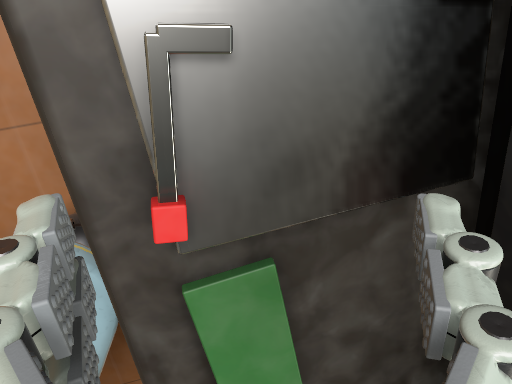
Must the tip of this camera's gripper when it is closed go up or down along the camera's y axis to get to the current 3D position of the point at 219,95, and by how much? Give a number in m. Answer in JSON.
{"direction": "up", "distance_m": 0.078}

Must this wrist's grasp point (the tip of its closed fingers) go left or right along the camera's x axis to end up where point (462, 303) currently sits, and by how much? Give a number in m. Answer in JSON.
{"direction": "right", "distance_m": 0.051}

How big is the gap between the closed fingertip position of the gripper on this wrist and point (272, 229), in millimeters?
182

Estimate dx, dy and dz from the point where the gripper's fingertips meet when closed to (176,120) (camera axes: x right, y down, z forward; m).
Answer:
(-0.050, -0.061, 0.125)

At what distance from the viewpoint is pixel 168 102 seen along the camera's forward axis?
252 millimetres

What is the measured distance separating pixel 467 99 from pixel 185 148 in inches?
8.59

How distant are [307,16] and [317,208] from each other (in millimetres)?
143

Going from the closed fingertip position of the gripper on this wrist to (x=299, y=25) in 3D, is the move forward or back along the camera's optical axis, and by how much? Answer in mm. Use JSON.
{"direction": "forward", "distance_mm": 116}

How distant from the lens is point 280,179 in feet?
1.008

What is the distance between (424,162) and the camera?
1.084 feet

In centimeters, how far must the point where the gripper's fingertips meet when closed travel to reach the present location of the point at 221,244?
18.2

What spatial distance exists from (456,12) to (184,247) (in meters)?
0.258

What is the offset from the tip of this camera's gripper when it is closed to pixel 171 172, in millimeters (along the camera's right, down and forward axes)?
(-54, -27, 127)

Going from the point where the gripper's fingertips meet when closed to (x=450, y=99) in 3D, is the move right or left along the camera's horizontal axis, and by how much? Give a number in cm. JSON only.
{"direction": "right", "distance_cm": 15.1}

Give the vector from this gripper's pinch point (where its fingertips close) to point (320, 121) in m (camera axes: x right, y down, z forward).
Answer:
(0.050, -0.065, 0.148)

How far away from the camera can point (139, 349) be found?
0.361 metres

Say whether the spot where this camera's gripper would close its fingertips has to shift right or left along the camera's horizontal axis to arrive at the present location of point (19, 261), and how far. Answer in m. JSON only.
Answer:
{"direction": "left", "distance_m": 0.057}

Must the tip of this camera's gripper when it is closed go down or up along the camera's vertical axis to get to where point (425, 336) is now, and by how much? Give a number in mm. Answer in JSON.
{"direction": "down", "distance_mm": 23}

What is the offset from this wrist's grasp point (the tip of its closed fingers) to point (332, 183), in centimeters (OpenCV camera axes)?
(6.3, -2.1, 17.4)

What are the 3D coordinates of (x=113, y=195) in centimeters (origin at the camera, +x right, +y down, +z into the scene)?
(-10.2, 0.3, 29.2)
